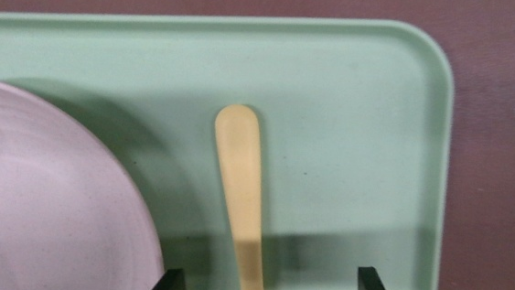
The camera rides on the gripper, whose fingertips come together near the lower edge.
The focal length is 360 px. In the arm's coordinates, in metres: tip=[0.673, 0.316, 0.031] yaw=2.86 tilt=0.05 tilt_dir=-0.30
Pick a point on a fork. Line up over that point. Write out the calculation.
Fork: pixel (246, 231)
Where the gripper would land: (277, 251)
Offset right in the picture ≈ -0.015 m
Offset up in the picture ≈ 0.013 m
Picture right, in the arm's axes = (cos(yaw), sin(yaw)) = (cos(2.86), sin(2.86)) = (-0.961, 0.278)
Picture up, in the arm's axes = (-sin(yaw), cos(yaw)) = (-0.278, -0.961)
Move = offset right × picture right + offset up × picture up = -0.015 × (-0.961, 0.278) + 0.013 × (-0.278, -0.961) = (0.011, -0.017) m
Target = tip + move = (0.673, 0.316) + (0.011, -0.017) = (0.684, 0.299) m
Length of the move = √(0.011² + (-0.017)²) = 0.02025 m
Lined up before moving (within 0.02 m)? 0.02025 ≥ 0.02, so no
